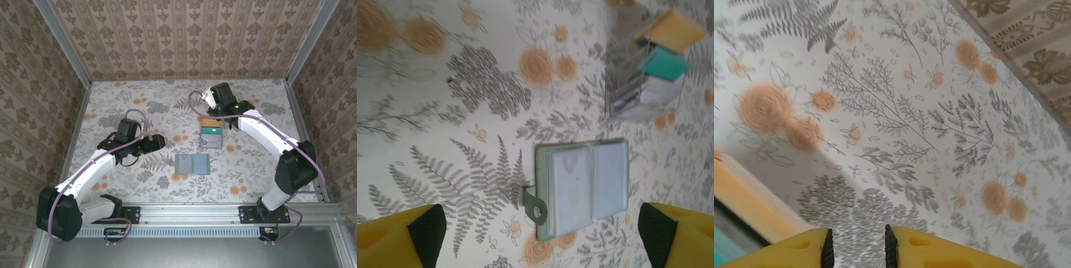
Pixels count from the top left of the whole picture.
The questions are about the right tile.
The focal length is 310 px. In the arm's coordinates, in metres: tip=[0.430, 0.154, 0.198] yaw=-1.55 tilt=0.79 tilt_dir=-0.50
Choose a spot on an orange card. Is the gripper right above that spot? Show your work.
Orange card: pixel (740, 191)
Going straight down, the gripper lands at: (781, 219)
Error right in the picture ≈ -0.024 m
Error up in the picture ≈ 0.016 m
Picture right, in the arm's axes = (cos(yaw), sin(yaw)) = (cos(-1.55), sin(-1.55)) = (0.021, -1.000)
Picture up, in the arm's axes = (-sin(yaw), cos(yaw)) = (1.000, 0.021)
Move = error right × picture right + error up × picture up = -0.024 × (0.021, -1.000) + 0.016 × (1.000, 0.021) = (0.015, 0.024) m
Target = tip + move = (0.430, 0.154) + (0.015, 0.024) = (0.445, 0.178) m
Distance to move = √(0.015² + 0.024²) = 0.028 m
Lined up (within 0.02 m)? 0.028 ≥ 0.02, so no
